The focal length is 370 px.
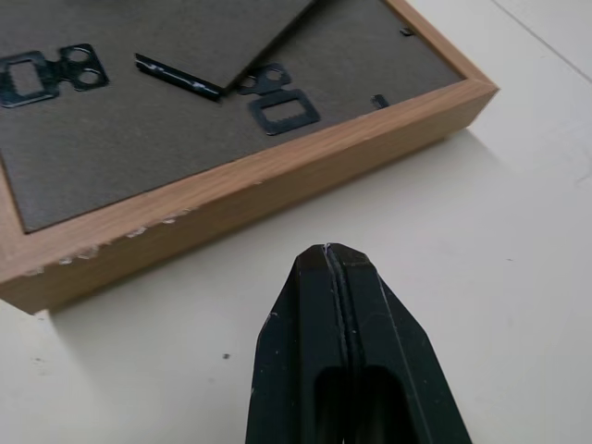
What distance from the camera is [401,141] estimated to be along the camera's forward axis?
0.14 metres

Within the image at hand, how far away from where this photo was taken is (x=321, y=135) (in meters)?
0.12

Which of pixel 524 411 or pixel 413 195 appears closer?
pixel 524 411

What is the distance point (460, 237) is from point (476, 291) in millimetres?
22

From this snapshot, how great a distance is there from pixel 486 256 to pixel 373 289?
88 mm

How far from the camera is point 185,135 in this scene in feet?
0.38

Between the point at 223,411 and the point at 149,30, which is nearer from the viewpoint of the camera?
the point at 223,411

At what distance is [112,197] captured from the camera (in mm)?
100

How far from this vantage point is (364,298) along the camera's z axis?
68 millimetres

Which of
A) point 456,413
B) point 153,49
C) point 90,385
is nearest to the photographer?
point 456,413

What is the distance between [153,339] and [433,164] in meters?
0.13

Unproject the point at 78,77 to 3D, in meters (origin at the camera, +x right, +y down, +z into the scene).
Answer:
(-0.071, -0.048, 0.121)

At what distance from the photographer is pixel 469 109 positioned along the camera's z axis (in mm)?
150

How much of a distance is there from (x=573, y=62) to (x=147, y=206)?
25.9cm

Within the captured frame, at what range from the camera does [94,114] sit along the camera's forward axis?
114 millimetres

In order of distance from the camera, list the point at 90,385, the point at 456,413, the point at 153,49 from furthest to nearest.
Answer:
the point at 153,49 → the point at 90,385 → the point at 456,413

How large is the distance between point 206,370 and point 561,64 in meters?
0.26

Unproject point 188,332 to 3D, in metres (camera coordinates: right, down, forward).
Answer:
(-0.030, 0.033, 0.107)

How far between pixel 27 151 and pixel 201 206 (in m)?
0.05

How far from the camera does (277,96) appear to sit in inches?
5.10

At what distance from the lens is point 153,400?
0.10 metres

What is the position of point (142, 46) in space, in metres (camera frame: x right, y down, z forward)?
(-0.053, -0.063, 0.131)

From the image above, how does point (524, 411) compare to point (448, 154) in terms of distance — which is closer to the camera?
point (524, 411)
